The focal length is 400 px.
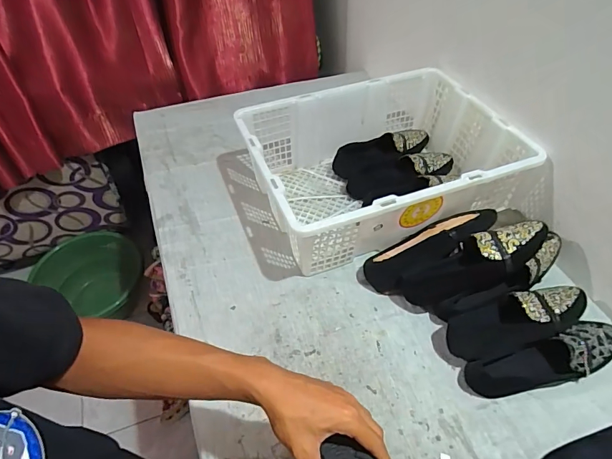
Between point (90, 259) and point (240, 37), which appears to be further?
point (90, 259)

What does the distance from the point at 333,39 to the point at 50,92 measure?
33.66 inches

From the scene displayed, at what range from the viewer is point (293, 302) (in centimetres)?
69.2

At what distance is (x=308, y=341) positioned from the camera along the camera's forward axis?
64.8 cm

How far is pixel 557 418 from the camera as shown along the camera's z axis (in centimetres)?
57.1

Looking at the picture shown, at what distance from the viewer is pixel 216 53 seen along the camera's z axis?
46.30 inches

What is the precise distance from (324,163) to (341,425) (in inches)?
26.14

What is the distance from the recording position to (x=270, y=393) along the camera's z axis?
37.4 cm

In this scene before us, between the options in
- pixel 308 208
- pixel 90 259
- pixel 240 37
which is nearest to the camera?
pixel 308 208

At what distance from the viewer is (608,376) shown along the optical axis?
0.619 metres

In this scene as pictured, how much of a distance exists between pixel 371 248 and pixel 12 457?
60.6cm

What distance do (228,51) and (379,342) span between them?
3.161 ft

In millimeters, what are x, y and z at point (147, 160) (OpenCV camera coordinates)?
(-363, -157, 907)

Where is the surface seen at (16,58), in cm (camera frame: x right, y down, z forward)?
(-75.8, -44.7, 102.9)

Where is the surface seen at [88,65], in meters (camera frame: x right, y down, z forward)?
(-0.626, -0.470, 1.137)

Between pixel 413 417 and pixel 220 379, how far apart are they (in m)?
0.333

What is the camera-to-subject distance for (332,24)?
1255 mm

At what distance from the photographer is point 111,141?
1235 millimetres

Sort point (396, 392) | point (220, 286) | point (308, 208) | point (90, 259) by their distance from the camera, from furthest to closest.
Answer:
point (90, 259) → point (308, 208) → point (220, 286) → point (396, 392)

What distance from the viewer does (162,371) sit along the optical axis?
377 mm

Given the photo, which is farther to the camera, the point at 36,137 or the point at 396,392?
the point at 36,137

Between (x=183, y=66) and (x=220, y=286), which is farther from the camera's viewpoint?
(x=183, y=66)

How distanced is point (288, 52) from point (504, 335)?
106.3 centimetres
